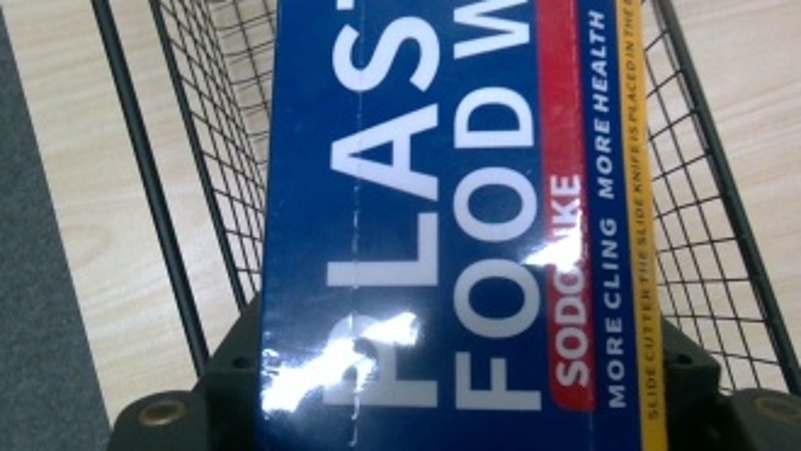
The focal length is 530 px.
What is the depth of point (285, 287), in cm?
7.1
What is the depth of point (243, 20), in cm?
23.9
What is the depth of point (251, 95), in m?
0.237
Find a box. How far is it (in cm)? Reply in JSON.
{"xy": [462, 444], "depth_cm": 6.6}
